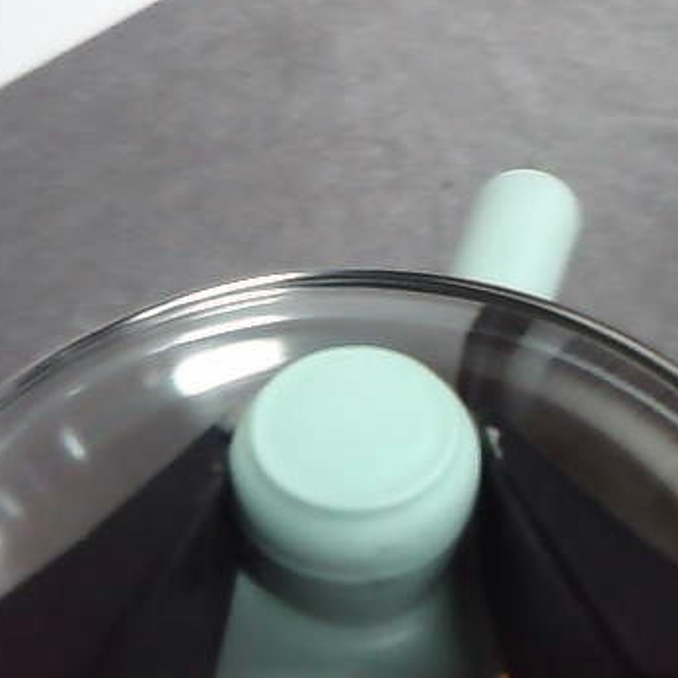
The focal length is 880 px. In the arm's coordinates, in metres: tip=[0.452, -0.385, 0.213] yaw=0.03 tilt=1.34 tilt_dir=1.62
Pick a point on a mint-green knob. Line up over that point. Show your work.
Mint-green knob: pixel (357, 452)
Spot straight below the gripper: (366, 439)
Gap right in the image ≈ 0.000 m
Gap up in the image ≈ -0.013 m
Image right, in the arm's axes = (cos(yaw), sin(yaw)) = (cos(0.03), sin(0.03)) = (1.000, 0.030)
Image up, in the arm's axes = (-sin(yaw), cos(yaw)) = (-0.030, 1.000)
Move = gap right × image right + gap up × image up = 0.000 × (1.000, 0.030) + (-0.013) × (-0.030, 1.000) = (0.000, -0.013) m
Target = tip + move = (0.452, -0.385) + (0.000, -0.013) = (0.452, -0.398) m
Distance to move = √(0.000² + (-0.013)²) = 0.013 m
Lined up before the move (within 0.02 m)? 0.013 < 0.02, so yes
